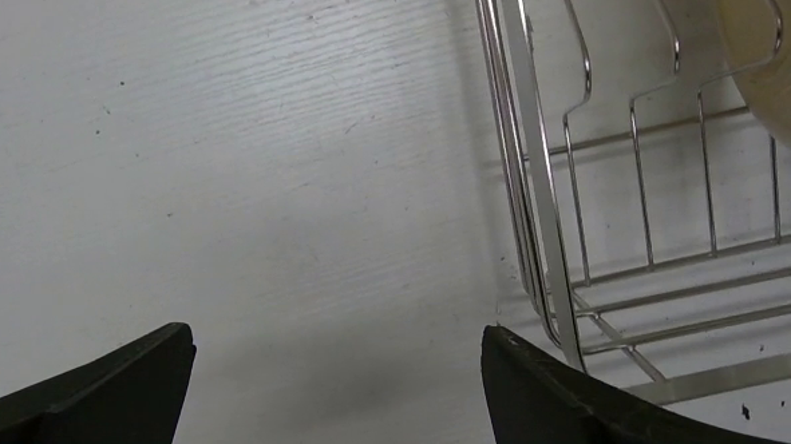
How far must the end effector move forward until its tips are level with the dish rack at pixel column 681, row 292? About 8.3 centimeters, forward only.
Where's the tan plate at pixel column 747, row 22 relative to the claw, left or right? That's right.
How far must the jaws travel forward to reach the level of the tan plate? About 10.5 centimeters, forward only.
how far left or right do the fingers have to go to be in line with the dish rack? About 17.4 centimeters right.
